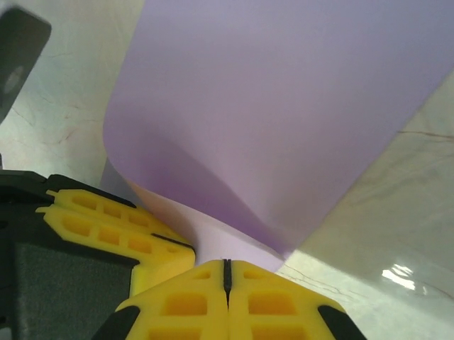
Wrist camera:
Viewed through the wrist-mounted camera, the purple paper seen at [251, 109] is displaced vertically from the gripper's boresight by 48 mm up.
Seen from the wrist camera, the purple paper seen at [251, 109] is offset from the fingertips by 8 mm to the right.
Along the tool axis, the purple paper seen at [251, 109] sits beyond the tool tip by 30 mm.
